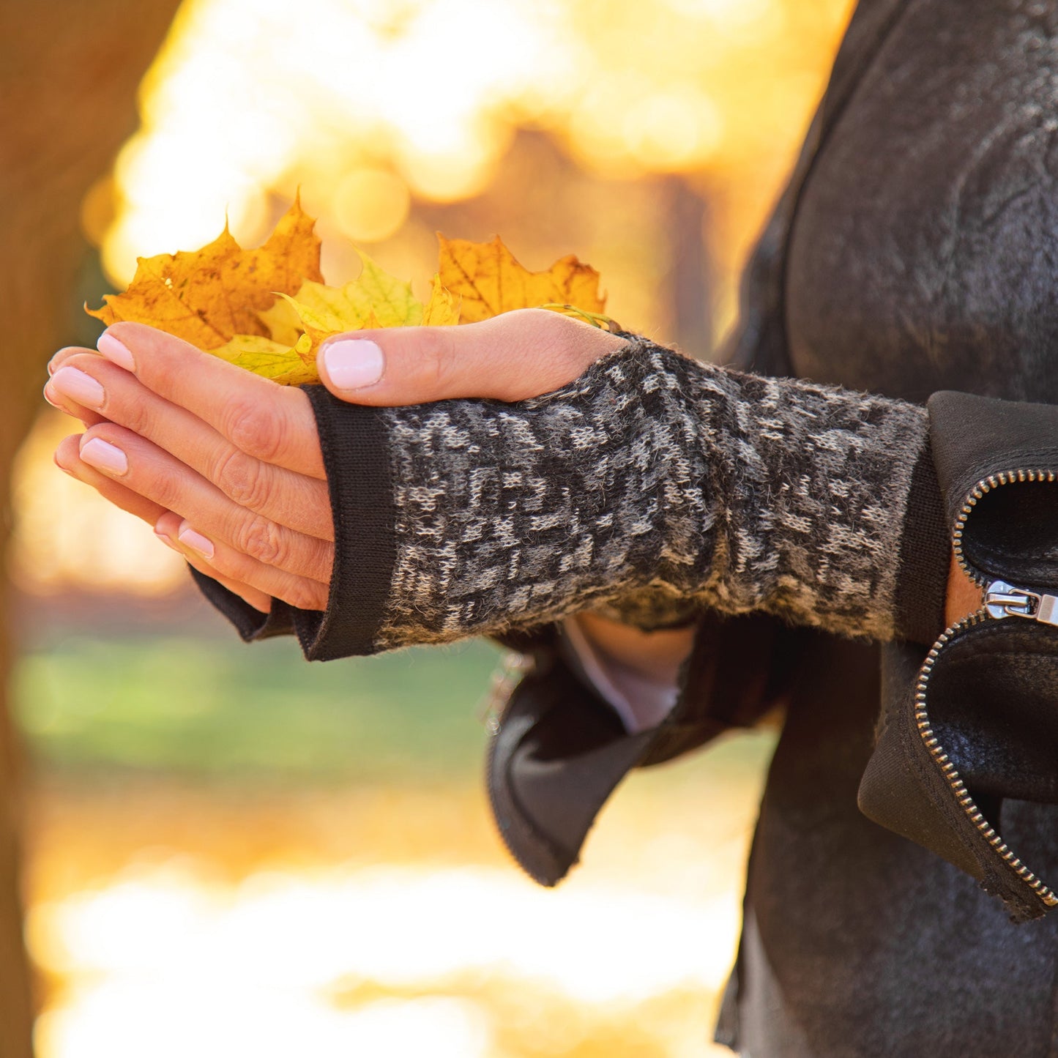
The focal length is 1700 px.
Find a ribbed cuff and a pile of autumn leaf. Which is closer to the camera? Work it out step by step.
Ribbed cuff: at (352, 530), depth ≈ 45.7 cm
Pile of autumn leaf: at (308, 311), depth ≈ 51.1 cm
Depths: 45.7 < 51.1
Closer to the camera: ribbed cuff
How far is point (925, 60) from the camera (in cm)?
61.0
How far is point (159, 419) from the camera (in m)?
0.46
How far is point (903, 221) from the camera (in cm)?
59.6
